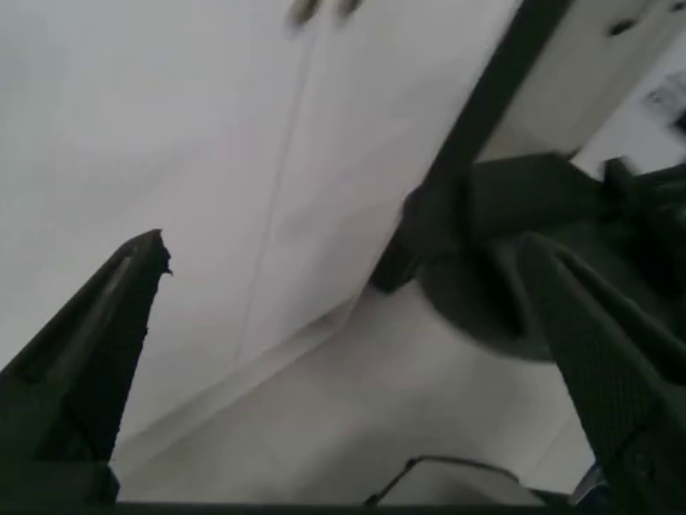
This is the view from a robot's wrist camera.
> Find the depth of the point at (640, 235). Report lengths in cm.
Around 30.9 cm.
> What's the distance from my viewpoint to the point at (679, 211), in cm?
About 28.0 cm from the camera.
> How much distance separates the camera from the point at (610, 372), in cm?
9.1 cm or so.
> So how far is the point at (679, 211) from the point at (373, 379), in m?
They're about 0.633 m apart.
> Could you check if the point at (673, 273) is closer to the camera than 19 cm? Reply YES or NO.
NO
